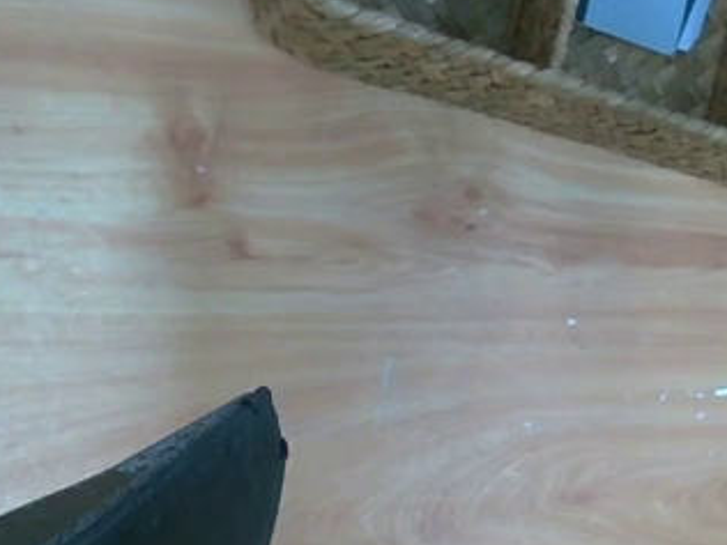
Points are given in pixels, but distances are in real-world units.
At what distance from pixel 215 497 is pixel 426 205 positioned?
0.223 metres

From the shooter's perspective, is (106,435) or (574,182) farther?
(574,182)

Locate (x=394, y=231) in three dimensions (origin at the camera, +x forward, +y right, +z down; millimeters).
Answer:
(338, 12, -14)

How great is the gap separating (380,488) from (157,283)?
0.098 m

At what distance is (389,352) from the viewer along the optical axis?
1.116ft

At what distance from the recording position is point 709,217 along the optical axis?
359mm

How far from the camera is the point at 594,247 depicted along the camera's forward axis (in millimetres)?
351

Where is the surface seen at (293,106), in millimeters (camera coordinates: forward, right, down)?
(331, -20, -53)

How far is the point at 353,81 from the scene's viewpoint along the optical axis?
0.333 metres

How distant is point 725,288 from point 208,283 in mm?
186

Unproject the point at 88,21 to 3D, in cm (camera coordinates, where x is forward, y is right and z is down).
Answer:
(31.9, -7.8, -7.4)

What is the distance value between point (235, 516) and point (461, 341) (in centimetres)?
21.8

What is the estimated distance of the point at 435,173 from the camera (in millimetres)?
340

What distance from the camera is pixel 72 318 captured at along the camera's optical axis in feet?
1.058

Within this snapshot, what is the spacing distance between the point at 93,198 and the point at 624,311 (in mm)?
180

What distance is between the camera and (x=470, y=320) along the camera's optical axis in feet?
1.129

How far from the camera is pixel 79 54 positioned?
319mm

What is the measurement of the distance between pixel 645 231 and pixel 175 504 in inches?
10.73

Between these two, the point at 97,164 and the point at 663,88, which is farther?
the point at 663,88

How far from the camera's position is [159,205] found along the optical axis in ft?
1.067

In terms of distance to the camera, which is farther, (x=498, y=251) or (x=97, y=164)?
(x=498, y=251)
